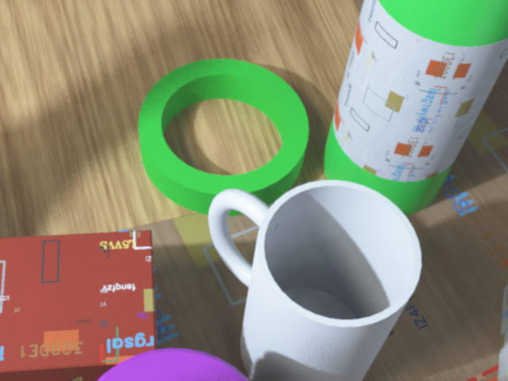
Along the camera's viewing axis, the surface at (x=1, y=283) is 36 cm out.
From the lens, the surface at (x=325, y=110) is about 52 cm away.
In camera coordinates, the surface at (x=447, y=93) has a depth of 38 cm.
